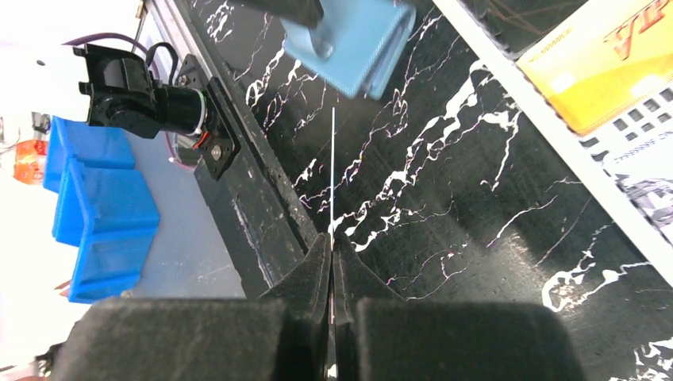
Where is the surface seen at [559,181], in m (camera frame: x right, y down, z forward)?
(0.135, -0.008, 0.207)

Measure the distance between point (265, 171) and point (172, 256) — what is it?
0.928 feet

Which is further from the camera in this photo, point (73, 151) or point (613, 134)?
point (73, 151)

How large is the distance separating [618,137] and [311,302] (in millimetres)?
201

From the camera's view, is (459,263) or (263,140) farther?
(263,140)

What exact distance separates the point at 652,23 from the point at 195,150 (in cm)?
49.3

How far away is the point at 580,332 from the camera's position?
0.660ft

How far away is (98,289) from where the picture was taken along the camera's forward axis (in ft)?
2.038

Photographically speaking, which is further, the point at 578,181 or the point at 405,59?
the point at 405,59

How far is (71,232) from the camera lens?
66.1 centimetres

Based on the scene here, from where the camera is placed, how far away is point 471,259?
0.244 meters

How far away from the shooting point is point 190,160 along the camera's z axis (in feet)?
1.694

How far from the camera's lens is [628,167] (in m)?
0.171

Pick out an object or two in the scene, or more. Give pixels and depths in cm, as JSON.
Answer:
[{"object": "orange card", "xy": [603, 63], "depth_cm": 17.5}]

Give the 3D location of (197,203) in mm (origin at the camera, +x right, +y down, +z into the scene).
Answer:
(-208, 14, 511)

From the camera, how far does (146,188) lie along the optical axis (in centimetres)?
63.1

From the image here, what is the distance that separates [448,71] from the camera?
252 mm

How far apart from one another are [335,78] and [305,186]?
11.5 centimetres
